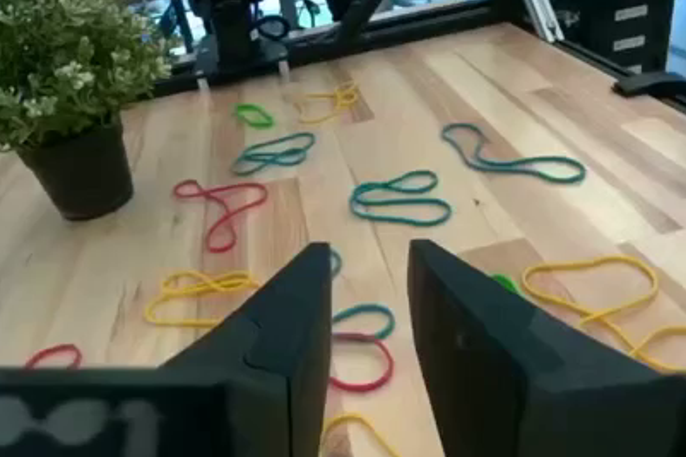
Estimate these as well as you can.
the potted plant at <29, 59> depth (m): 0.380
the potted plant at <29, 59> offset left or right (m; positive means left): 0.214
